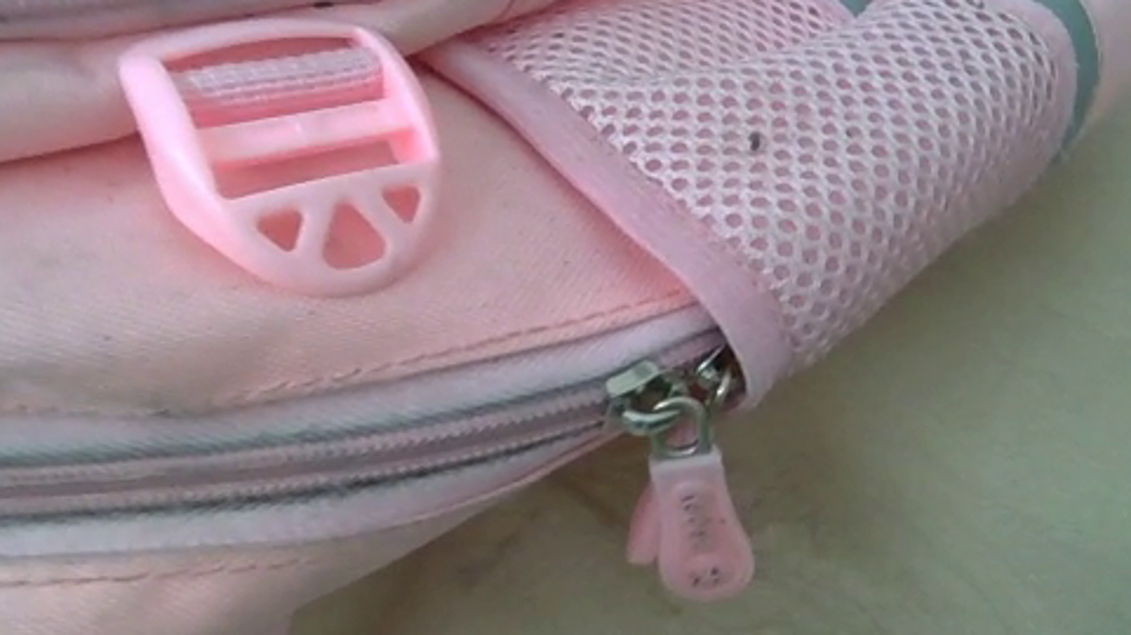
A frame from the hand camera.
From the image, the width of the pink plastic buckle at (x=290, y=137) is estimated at 3.4 cm.
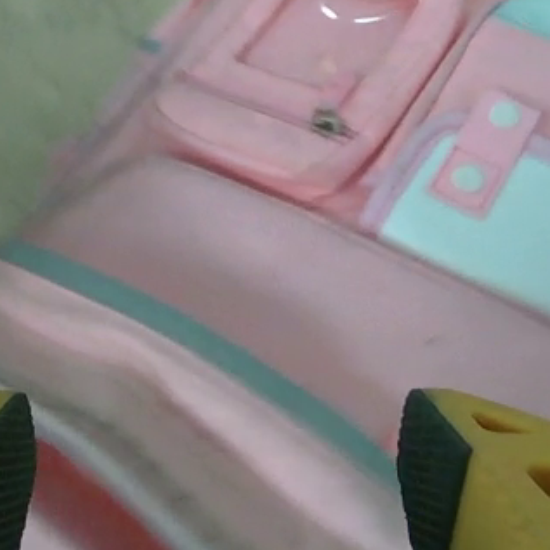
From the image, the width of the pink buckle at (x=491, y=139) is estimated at 2.5 cm.
